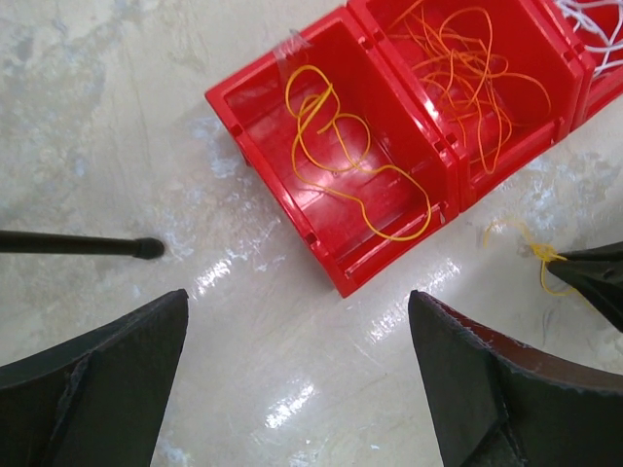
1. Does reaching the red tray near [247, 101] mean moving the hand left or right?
In this image, the red tray near [247, 101] sits on the gripper's left.
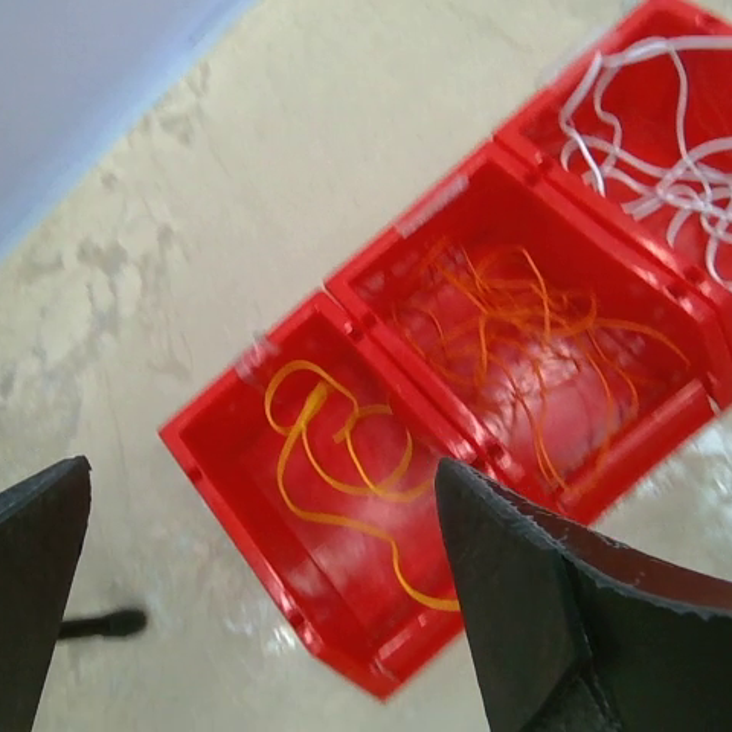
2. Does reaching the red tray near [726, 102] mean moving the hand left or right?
In this image, the red tray near [726, 102] sits on the gripper's right.
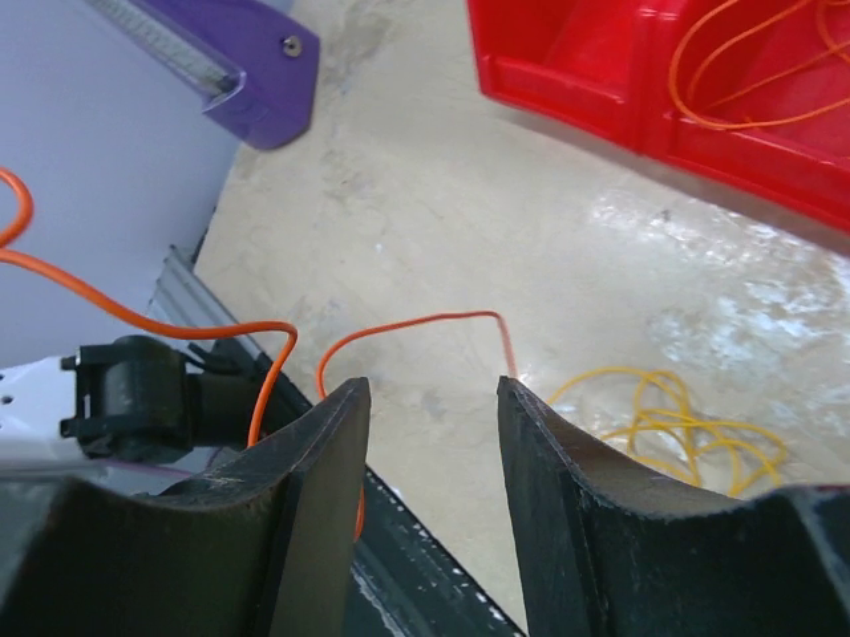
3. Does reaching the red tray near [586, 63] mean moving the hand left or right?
In this image, the red tray near [586, 63] sits on the gripper's right.
